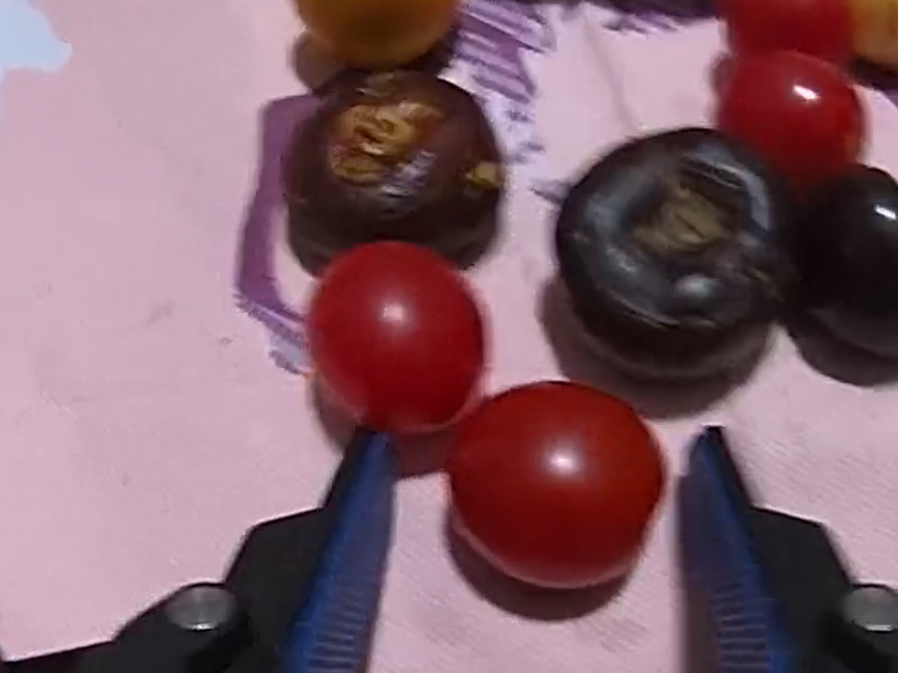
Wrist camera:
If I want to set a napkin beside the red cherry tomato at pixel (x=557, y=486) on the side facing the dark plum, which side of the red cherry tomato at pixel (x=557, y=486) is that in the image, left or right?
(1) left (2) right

2

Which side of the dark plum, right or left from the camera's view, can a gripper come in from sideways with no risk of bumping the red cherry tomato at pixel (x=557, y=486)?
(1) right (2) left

1

